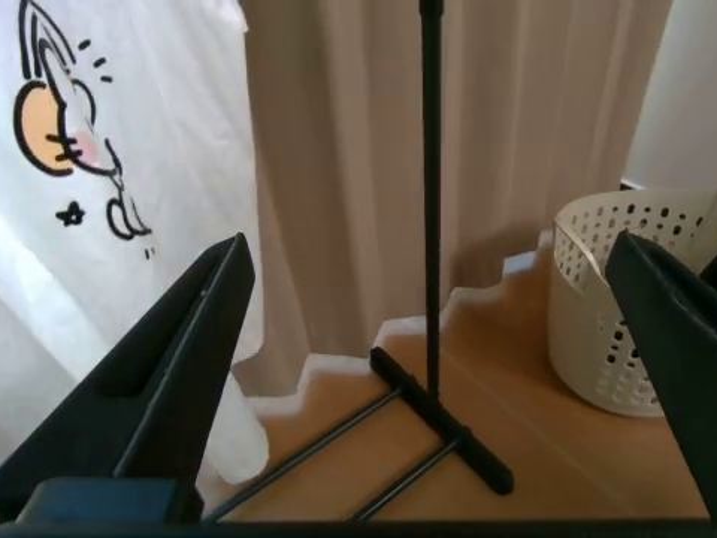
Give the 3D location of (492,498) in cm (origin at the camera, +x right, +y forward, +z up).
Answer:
(22.8, 81.6, -39.0)

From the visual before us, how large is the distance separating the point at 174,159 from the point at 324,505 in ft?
2.03

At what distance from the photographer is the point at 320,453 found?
3.016ft

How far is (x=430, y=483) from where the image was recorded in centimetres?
84.9

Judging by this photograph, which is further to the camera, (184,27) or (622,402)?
(622,402)

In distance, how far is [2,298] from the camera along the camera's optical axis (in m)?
0.32

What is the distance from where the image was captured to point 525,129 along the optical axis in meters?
1.00

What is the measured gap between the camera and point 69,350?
373mm

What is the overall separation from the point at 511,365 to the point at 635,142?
0.77 m

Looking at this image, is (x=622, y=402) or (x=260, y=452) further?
(x=622, y=402)

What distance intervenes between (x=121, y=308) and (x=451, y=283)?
0.84m

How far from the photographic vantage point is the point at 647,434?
0.87 metres

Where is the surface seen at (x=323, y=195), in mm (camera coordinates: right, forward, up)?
(-57, 815, 123)

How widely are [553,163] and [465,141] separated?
0.32m

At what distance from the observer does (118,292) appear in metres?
0.41

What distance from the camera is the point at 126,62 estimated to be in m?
0.46

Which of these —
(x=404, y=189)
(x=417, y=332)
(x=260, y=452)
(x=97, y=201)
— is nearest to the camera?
(x=97, y=201)

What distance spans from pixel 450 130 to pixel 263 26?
0.39 metres

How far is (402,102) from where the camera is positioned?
82.1 centimetres

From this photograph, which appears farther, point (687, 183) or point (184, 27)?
point (687, 183)

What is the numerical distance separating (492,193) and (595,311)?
0.36 metres

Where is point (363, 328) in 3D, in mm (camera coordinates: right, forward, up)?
(12, 1009, -119)

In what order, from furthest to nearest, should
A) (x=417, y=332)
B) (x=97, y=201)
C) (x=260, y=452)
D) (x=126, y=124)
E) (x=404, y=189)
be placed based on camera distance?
(x=417, y=332) > (x=404, y=189) > (x=260, y=452) > (x=126, y=124) > (x=97, y=201)
